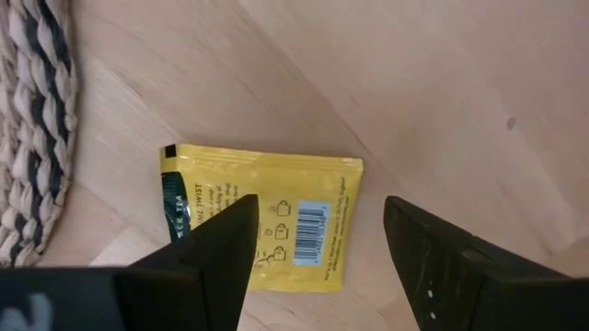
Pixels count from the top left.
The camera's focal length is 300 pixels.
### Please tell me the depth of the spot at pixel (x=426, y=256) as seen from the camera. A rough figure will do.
0.08 metres

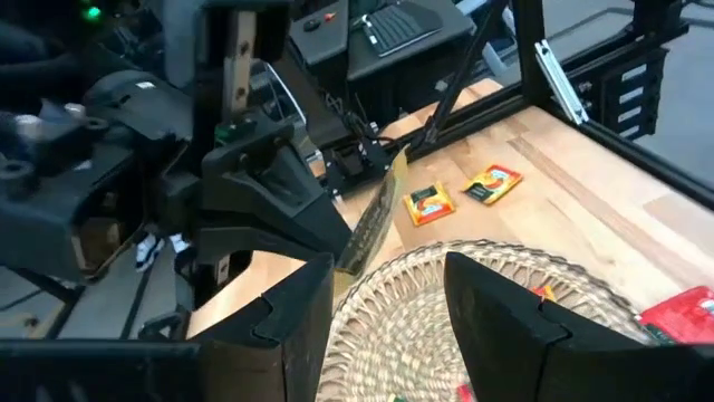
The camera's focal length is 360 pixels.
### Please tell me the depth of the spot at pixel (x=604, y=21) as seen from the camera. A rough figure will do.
2.19 metres

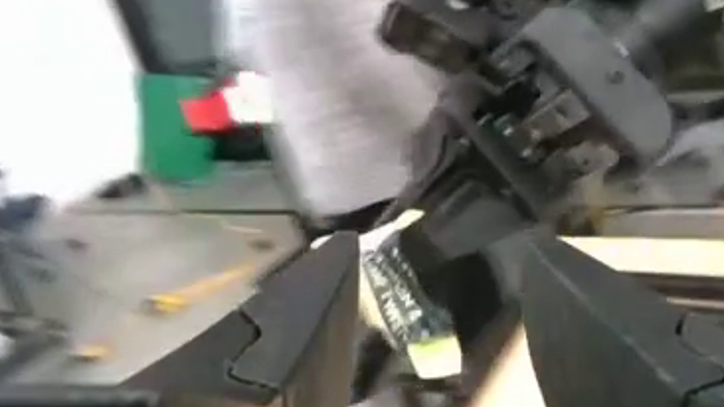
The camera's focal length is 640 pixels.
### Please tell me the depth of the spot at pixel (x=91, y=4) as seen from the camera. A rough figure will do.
4.44 metres

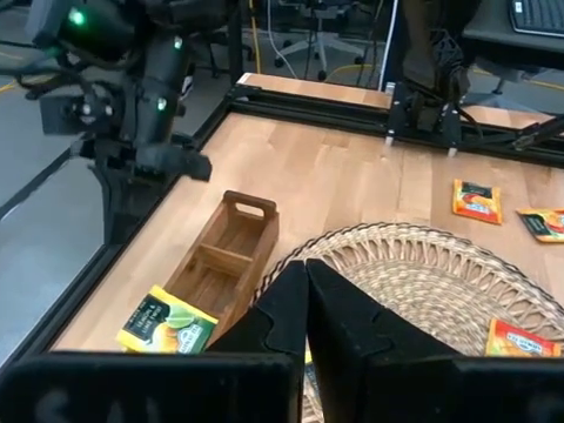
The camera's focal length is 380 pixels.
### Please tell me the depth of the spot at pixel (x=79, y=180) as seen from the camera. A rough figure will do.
1.82 metres

